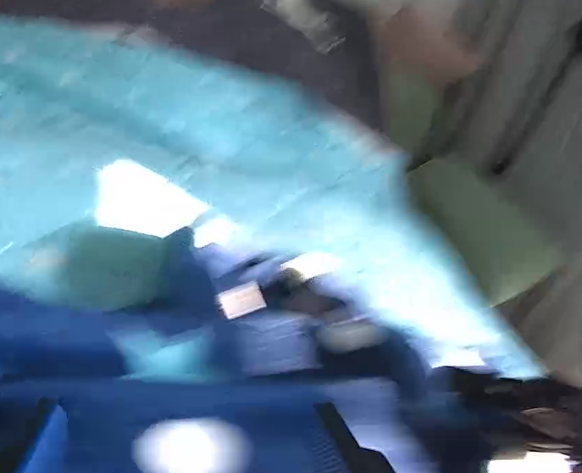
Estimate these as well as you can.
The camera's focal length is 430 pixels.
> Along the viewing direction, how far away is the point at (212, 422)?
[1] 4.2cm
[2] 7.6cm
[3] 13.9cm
[3] 13.9cm
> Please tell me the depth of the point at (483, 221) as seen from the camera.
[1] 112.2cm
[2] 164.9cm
[1] 112.2cm
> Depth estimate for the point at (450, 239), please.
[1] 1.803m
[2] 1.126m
[2] 1.126m
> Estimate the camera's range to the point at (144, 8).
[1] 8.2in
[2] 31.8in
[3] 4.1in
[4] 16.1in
[2] 31.8in
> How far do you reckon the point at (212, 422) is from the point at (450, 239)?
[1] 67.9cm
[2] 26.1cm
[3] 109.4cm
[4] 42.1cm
[3] 109.4cm
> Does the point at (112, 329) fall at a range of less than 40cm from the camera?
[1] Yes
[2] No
[1] Yes
